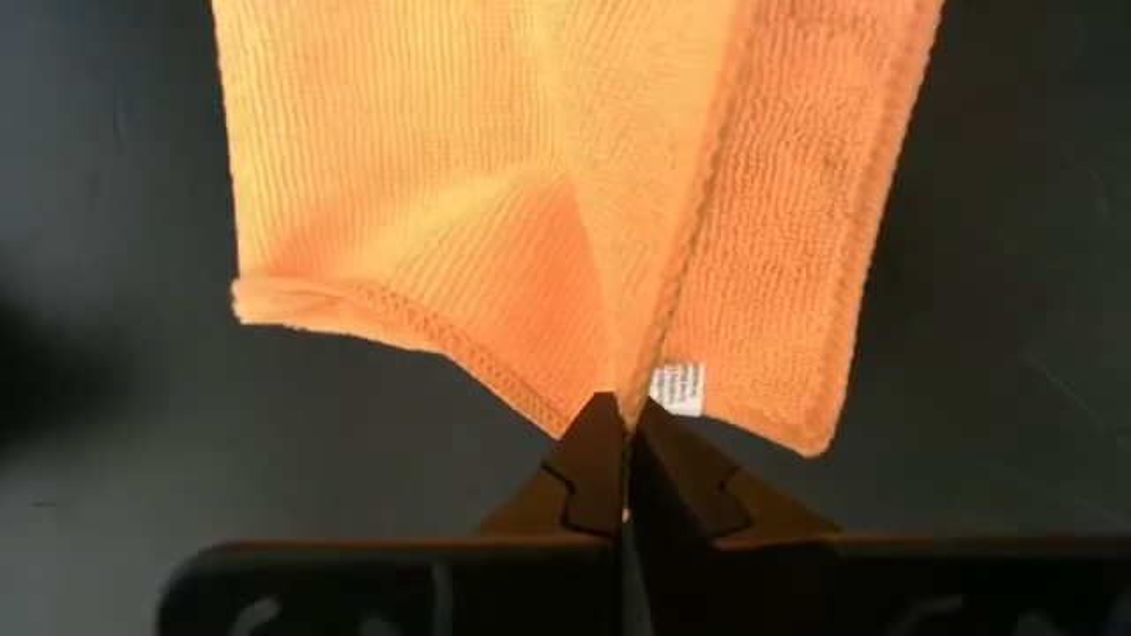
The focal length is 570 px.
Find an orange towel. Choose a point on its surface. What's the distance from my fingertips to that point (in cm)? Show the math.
Where the fingertips would meet: pixel (623, 424), depth ~ 11.0 cm
Orange towel: pixel (559, 186), depth ~ 12.7 cm
Forward = object depth - fingertip depth = 12.7 - 11.0 = 1.7 cm
Right of the fingertips ~ -1.2 cm
Down from the fingertips ~ -5.0 cm
Distance = sqrt(forward**2 + right**2 + down**2) = sqrt(1.7**2 + (-1.2)**2 + (-5.0)**2) = 5.4 cm
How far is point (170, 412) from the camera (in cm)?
17.9
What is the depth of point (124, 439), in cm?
18.6
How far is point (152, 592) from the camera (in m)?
0.210
